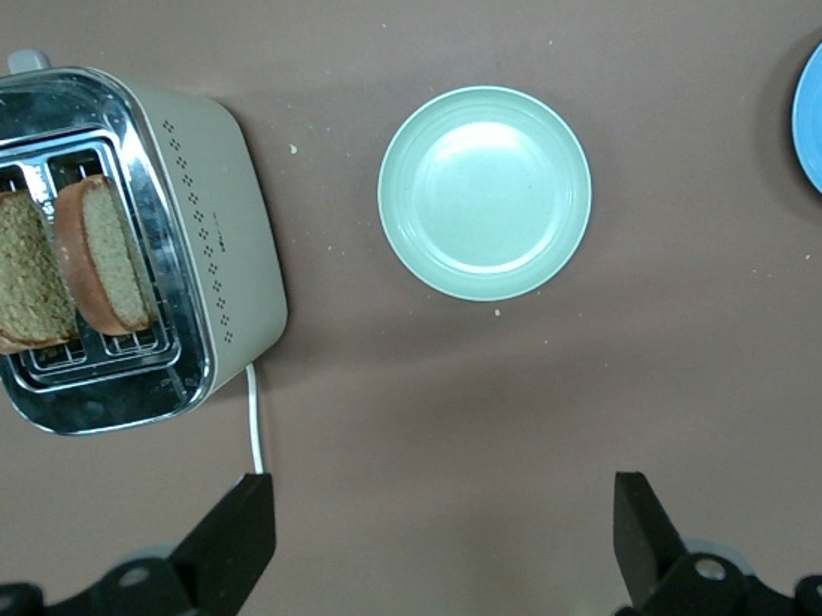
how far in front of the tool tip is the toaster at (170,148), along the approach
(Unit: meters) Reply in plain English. Depth-wise, along the approach, the toaster at (170,148) lies in front of the fingers by 0.252 m.
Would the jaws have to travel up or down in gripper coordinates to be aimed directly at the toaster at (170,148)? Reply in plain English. In gripper coordinates, the vertical direction toward the toaster at (170,148) is up.
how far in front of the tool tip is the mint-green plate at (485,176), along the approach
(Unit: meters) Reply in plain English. Depth-wise, along the approach, the mint-green plate at (485,176) lies in front of the fingers by 0.399 m.
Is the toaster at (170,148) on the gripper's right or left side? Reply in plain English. To center on the toaster at (170,148), the arm must translate left.
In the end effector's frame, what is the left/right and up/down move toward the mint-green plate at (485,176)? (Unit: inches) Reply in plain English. The sideways and vertical offset from the gripper's axis to the mint-green plate at (485,176) is 0.5 in to the right and 4.4 in up.
